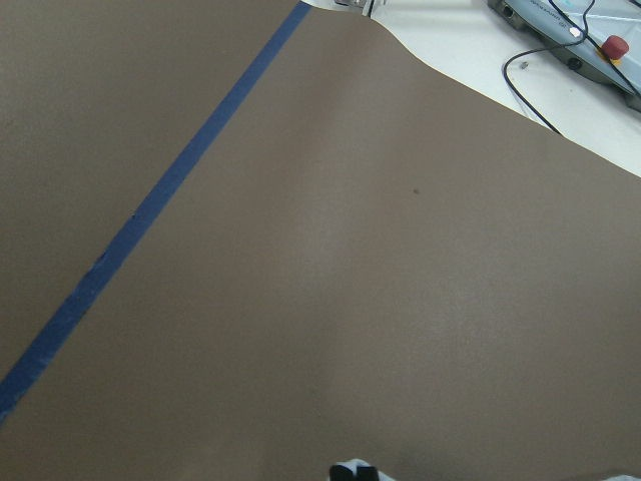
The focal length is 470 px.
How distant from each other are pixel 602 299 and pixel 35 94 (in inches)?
13.34

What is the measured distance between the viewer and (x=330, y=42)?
1.063 feet

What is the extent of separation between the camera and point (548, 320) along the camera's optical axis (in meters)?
0.262

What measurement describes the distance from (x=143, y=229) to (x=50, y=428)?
0.091 metres

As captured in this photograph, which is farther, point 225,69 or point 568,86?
point 568,86

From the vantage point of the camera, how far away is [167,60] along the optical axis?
0.901ft

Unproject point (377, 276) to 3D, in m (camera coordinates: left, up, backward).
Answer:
(-0.029, -0.017, -0.245)

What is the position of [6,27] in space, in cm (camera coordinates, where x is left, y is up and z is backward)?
(17.2, 11.8, -25.3)

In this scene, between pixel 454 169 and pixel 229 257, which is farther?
pixel 454 169

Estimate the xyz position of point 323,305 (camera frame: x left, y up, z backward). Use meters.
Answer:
(-0.001, -0.030, -0.228)

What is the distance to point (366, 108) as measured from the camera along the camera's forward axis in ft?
0.993

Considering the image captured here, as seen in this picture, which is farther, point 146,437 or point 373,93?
point 373,93

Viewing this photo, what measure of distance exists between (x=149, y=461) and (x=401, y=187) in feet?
0.628

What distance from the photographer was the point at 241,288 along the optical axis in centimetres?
22.0

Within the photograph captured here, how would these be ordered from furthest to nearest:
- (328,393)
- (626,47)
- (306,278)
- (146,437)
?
(626,47) → (306,278) → (328,393) → (146,437)

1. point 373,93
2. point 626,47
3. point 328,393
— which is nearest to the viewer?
point 328,393

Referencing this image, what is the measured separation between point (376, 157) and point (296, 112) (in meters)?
0.056

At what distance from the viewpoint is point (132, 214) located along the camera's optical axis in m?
0.222

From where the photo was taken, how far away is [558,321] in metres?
0.264

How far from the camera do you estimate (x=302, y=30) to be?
12.70 inches

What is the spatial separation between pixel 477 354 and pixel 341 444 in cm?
8.7

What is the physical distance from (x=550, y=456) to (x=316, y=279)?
0.463ft

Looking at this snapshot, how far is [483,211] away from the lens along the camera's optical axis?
289mm
